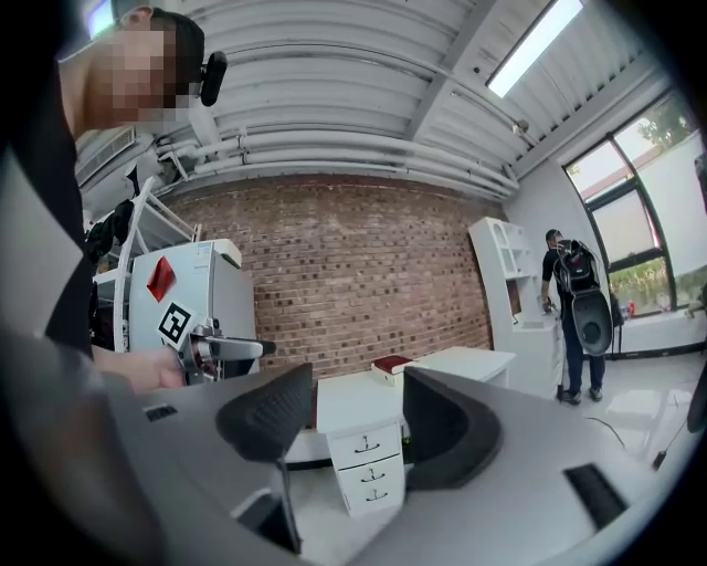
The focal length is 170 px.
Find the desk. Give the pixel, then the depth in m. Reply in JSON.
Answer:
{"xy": [354, 404], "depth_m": 0.696}

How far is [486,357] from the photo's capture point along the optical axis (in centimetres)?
89.7

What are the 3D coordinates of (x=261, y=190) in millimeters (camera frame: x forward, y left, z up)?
(1289, 866, 860)

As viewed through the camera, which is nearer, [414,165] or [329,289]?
[329,289]

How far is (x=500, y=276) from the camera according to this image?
1300mm

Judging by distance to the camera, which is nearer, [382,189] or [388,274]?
[388,274]

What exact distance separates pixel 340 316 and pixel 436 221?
1.40 m

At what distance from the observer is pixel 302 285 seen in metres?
1.19

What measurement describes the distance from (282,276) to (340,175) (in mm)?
1163

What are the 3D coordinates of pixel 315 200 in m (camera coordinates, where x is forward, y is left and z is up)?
(1.371, 0.359, 0.747)

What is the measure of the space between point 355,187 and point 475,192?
1866 mm

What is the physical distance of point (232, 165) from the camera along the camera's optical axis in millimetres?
1038

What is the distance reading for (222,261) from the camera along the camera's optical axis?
25.73 inches

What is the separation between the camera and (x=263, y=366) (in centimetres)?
101.3

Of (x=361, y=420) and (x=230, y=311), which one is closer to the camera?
(x=361, y=420)

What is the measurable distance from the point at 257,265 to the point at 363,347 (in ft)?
3.32

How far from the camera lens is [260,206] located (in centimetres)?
125.5

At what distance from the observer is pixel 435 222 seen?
1610 millimetres
